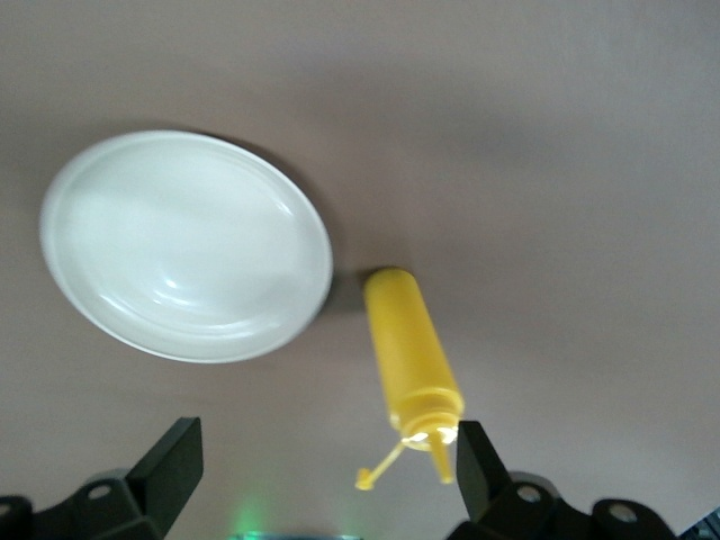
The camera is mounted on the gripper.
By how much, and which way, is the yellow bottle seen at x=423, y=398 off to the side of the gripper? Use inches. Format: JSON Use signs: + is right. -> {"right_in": 2.0}
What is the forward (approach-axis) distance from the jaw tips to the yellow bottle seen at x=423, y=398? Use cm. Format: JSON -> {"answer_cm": 10.6}
